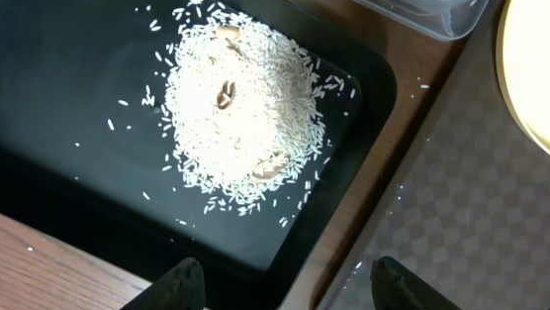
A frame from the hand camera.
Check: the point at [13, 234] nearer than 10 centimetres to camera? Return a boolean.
False
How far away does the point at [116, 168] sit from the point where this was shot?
22.9 centimetres
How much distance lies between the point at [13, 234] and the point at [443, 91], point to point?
32.8 centimetres
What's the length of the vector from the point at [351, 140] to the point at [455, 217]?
10.1 centimetres
